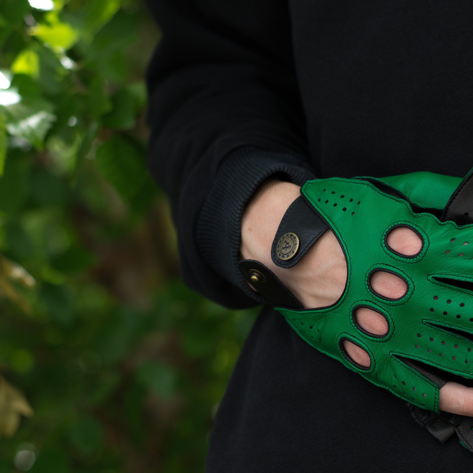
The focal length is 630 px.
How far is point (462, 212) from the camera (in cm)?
27.0
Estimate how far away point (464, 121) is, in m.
0.278
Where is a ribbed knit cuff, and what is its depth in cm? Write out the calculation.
Pixel: (233, 203)
Endpoints: (212, 267), (266, 152)
Size in pixels = sqrt((266 - 212)^2 + (267 - 152)^2) = 127 px
Actual size: about 6.6 cm
Distance from the camera = focal length * actual size / size in pixels = 630 * 6.6 / 127 = 32.7 cm
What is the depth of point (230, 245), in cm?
32.4
